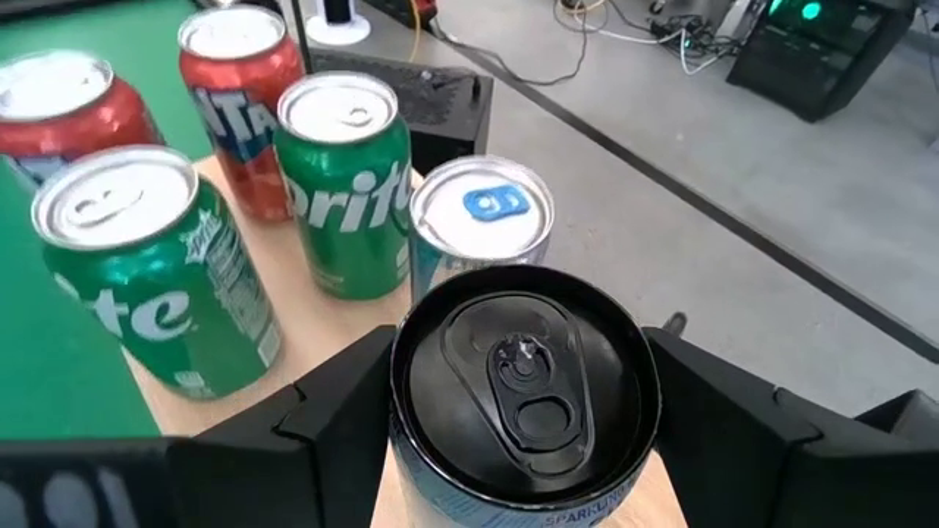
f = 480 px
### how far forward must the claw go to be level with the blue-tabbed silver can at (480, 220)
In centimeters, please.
7 centimeters

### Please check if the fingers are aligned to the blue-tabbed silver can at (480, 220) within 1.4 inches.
Yes

